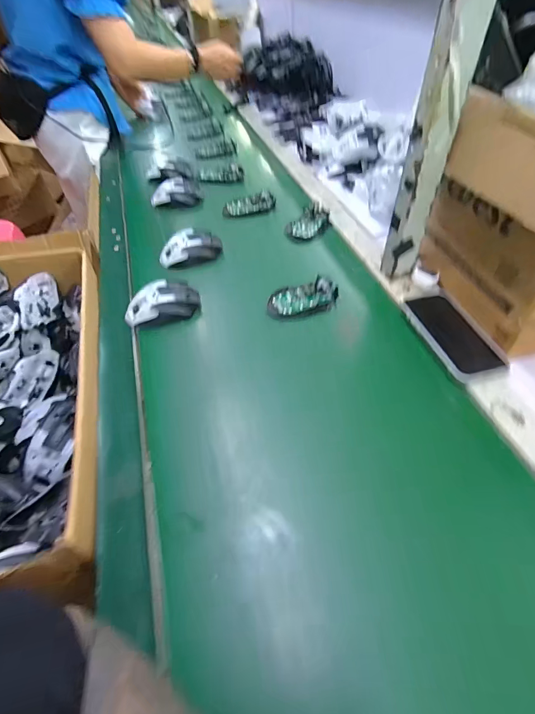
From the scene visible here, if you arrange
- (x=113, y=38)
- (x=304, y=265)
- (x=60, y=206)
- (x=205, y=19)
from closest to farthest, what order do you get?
(x=304, y=265), (x=113, y=38), (x=205, y=19), (x=60, y=206)

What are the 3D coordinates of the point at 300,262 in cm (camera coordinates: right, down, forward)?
(5.9, -17.3, 69.1)

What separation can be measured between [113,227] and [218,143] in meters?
0.459

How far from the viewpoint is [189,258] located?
0.675 metres

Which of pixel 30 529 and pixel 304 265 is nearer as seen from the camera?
pixel 30 529

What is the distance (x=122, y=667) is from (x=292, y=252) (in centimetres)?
63.1

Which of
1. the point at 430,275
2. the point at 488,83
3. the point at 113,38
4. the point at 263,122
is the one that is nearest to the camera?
the point at 488,83

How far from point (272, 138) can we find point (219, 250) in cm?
61.1

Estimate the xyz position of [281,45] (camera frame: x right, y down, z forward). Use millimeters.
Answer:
(47, -1101, 1338)

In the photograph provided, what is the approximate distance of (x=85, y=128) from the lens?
3.363 feet

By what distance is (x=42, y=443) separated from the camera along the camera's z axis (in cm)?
46.5

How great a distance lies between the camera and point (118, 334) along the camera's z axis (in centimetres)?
55.8

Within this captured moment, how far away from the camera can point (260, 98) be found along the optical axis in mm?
1293

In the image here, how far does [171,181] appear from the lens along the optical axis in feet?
2.703

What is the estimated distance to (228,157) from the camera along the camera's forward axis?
101.9 centimetres

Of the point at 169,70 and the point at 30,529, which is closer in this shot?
the point at 30,529

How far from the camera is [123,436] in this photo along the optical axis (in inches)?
17.45

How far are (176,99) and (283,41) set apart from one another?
436 mm

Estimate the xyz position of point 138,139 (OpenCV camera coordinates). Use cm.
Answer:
(-39.5, -66.2, 114.2)

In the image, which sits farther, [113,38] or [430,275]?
[113,38]

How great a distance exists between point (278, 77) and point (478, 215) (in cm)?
111.1

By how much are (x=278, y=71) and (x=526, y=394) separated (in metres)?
1.322

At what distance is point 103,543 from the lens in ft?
1.174
